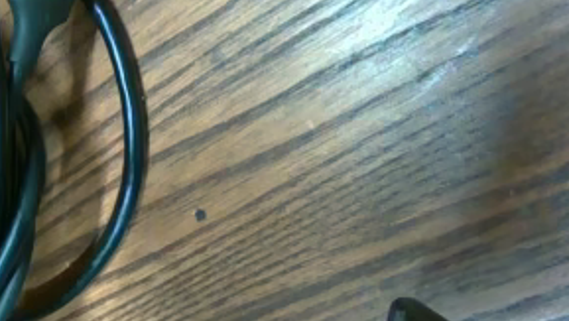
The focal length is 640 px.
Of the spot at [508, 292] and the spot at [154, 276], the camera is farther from the spot at [154, 276].
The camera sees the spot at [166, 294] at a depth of 0.15 m.
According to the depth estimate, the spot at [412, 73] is 0.13 m from the camera.
